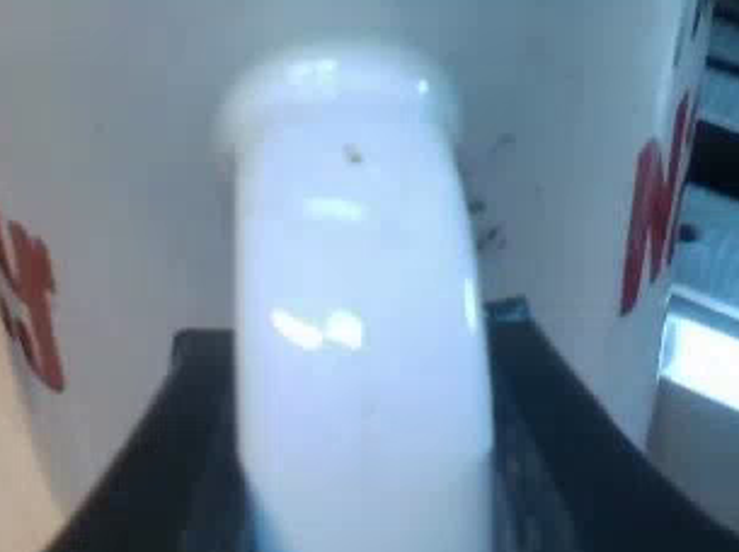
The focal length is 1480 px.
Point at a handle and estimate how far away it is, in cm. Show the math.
Position in the image: (362, 366)
Opposite edges: (238, 355), (482, 342)
Apparent size = √((482 - 238)² + (355 - 342)²) = 244 px
Real size ≈ 1.5 cm
Distance = focal length · real size / apparent size = 1480 · 1.5 / 244 = 9.1 cm
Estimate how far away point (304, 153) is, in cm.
10.6
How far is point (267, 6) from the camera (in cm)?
11.8
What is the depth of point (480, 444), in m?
0.090
